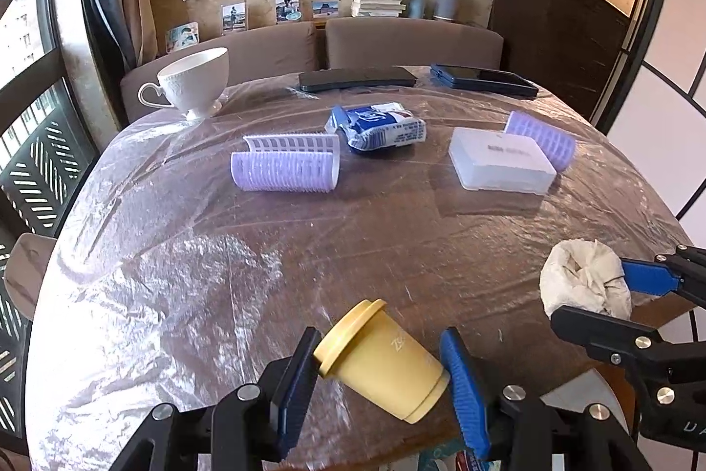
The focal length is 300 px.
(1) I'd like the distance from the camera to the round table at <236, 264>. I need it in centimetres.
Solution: 16.3 cm.
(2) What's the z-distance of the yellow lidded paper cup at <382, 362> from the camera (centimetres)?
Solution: 10.4 cm.
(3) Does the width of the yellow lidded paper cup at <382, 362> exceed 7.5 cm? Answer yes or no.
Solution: No.
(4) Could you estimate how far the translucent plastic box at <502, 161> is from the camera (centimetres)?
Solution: 19.9 cm.
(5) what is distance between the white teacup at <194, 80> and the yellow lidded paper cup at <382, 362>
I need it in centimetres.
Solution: 30.9 cm.
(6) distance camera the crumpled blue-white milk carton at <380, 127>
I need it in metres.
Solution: 0.206 m.
